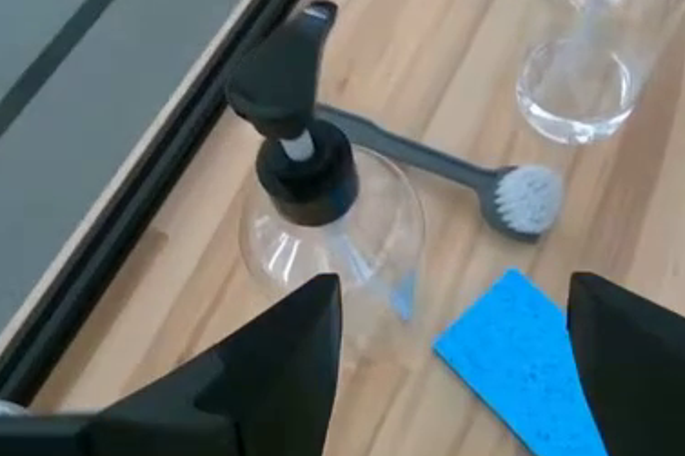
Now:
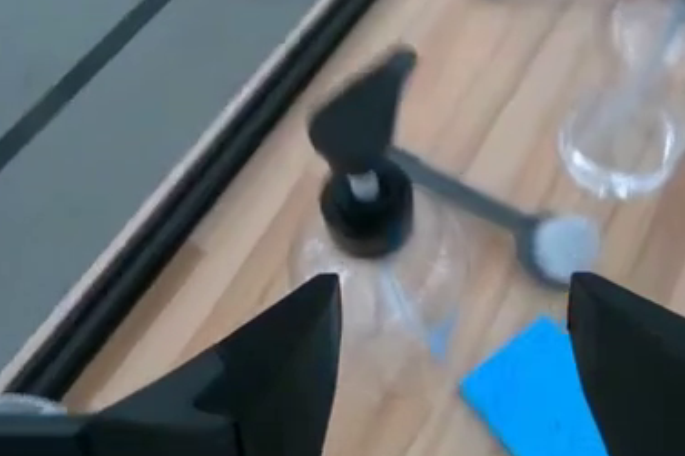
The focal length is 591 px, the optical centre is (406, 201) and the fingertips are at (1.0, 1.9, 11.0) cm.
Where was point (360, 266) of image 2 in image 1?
[309, 233]
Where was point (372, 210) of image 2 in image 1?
[309, 172]
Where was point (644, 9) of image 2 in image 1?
out of view
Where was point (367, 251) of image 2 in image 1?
[314, 217]
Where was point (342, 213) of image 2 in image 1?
[280, 179]
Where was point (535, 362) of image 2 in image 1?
[507, 317]
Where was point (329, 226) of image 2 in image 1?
[270, 194]
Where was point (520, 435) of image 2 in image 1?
[497, 389]
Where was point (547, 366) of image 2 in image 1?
[521, 320]
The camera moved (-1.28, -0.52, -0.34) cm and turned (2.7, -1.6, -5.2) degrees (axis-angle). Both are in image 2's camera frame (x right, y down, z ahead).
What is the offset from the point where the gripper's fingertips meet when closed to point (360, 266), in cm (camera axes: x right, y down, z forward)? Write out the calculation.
Match in image 1: (309, 233)
Lens distortion: small
Corrected for the turn = (309, 233) rotated by (-2.7, 1.6, 5.2) degrees = (322, 253)
Shift in x = 322 − 360 = -38 px
Pixels from centre = 322 − 406 = -84 px
Depth = (focal length × move right − pixels from centre × move ahead) ÷ shift = (591 × (-1.28) − (-84) × (-0.34)) ÷ (-38) = (-756.48 − 28.56) ÷ (-38) = -785.04 ÷ (-38) = 20.7 cm
Right of the camera = (x − centre x) × depth ÷ focal length = (360 − 406) × 20.7 ÷ 591 = -1.6 cm
Down from the camera = (y − centre y) × depth ÷ focal length = (266 − 201) × 20.7 ÷ 591 = 2.3 cm
Offset = (right, down, depth) − fingertips = (-1.6, 2.3, 20.7) − (1.0, 1.9, 11.0) = (-2.6, 0.4, 9.7) cm
Between the fingers? no
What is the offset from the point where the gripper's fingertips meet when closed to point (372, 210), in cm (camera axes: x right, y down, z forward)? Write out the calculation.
Match in image 1: (309, 172)
Lens distortion: small
Corrected for the turn = (309, 172) rotated by (-2.7, 1.6, 5.2) degrees = (328, 192)
Shift in x = 328 − 372 = -44 px
Pixels from centre = 328 − 406 = -78 px
Depth = (focal length × move right − pixels from centre × move ahead) ÷ shift = (591 × (-1.28) − (-78) × (-0.34)) ÷ (-44) = (-756.48 − 26.52) ÷ (-44) = -783 ÷ (-44) = 17.8 cm
Right of the camera = (x − centre x) × depth ÷ focal length = (372 − 406) × 17.8 ÷ 591 = -1.0 cm
Down from the camera = (y − centre y) × depth ÷ focal length = (210 − 201) × 17.8 ÷ 591 = 0.3 cm
Offset = (right, down, depth) − fingertips = (-1.0, 0.3, 17.8) − (1.0, 1.9, 11.0) = (-2.0, -1.6, 6.8) cm
Between the fingers? no
